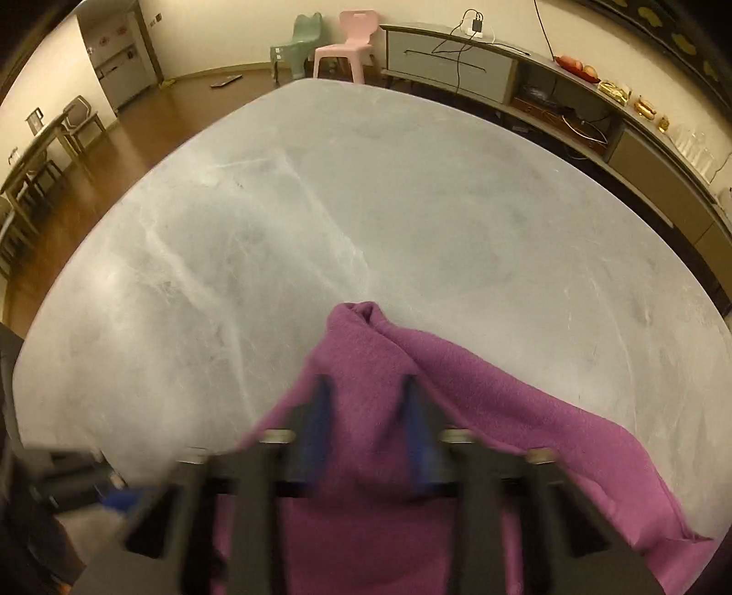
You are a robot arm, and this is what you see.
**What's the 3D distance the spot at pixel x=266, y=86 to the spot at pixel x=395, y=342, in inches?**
88.4 in

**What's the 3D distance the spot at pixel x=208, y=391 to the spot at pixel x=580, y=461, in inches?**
8.6 in

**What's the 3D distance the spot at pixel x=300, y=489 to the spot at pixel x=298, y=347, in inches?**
3.9 in

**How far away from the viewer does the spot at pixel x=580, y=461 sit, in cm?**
10.2 cm

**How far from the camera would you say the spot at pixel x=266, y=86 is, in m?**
1.472 m

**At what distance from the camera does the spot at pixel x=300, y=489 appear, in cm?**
6.5 cm

